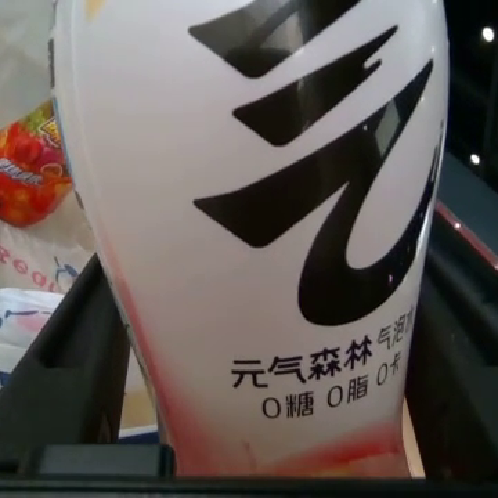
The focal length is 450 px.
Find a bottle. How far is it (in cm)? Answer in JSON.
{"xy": [252, 109], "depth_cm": 5.6}
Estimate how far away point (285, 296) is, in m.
0.068
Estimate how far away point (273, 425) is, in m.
0.079
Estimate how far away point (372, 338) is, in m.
0.076
